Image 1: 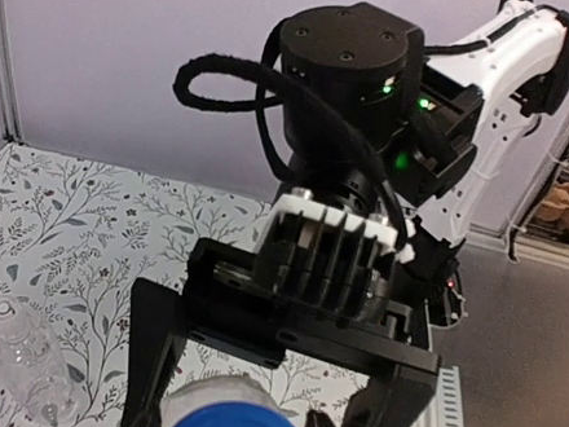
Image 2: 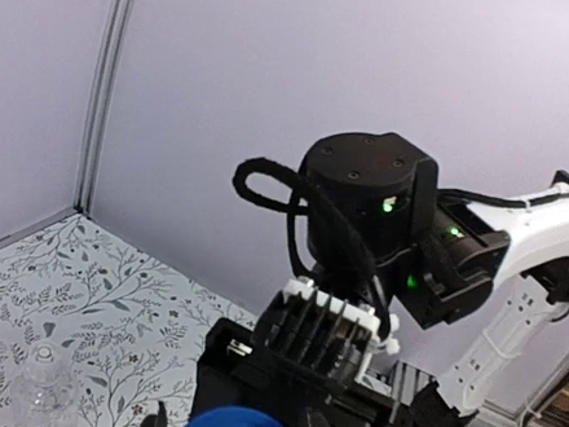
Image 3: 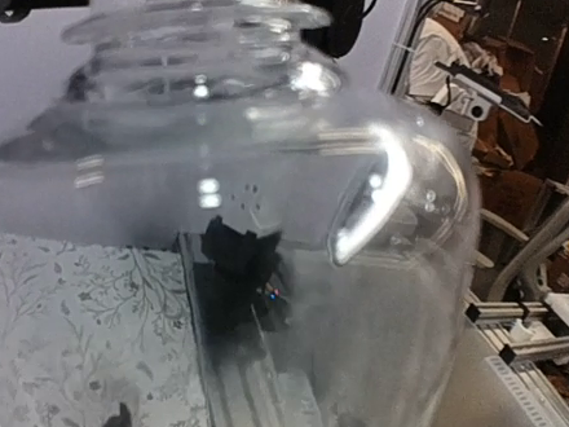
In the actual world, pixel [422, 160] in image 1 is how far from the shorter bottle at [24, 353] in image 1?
Roughly 35.9 cm.
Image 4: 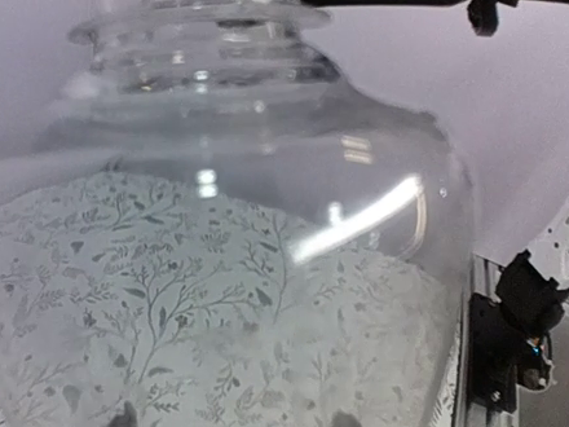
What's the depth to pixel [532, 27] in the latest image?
52.5 cm from the camera.
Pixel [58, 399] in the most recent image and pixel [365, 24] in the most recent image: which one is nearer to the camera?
Pretty sure it's pixel [58, 399] in the most recent image.
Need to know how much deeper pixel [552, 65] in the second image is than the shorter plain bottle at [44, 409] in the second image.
The gap is 10.4 cm.
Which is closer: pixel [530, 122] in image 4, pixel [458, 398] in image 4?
Pixel [458, 398] in image 4, I think.
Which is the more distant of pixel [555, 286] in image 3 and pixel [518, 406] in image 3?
Farther: pixel [555, 286] in image 3
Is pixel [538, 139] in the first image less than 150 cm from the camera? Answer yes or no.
yes
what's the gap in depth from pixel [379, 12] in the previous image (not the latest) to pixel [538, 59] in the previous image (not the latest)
Approximately 317.5 cm.
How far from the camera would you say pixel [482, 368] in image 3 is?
It's roughly 61.9 cm from the lens.
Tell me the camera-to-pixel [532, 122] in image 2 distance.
Estimated at 59.2 cm.
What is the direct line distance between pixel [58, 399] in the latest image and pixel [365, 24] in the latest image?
The distance is about 58.6 cm.
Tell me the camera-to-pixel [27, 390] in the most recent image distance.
Looks like 21.3 cm.
